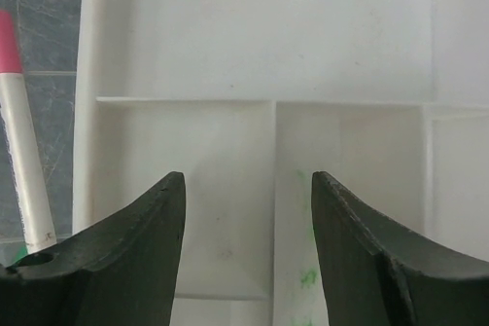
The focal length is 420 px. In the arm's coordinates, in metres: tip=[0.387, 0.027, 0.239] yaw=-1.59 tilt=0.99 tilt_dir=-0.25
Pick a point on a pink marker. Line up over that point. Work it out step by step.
Pink marker: pixel (4, 52)
Spot straight below the gripper: (231, 176)
Offset right in the image ≈ -0.095 m
Offset up in the image ≈ 0.057 m
Image right, in the arm's axes = (cos(yaw), sin(yaw)) = (cos(-1.59), sin(-1.59)) = (-0.019, -1.000)
Image up, in the arm's axes = (-sin(yaw), cos(yaw)) = (1.000, -0.019)
Move = offset right × image right + offset up × image up = -0.095 × (-0.019, -1.000) + 0.057 × (1.000, -0.019) = (0.059, 0.094) m
Target = tip + move = (0.387, 0.027) + (0.059, 0.094) = (0.446, 0.121) m
Length of the move = √(0.059² + 0.094²) = 0.111 m
Lined up before the move (within 0.02 m)? 0.111 ≥ 0.02, so no
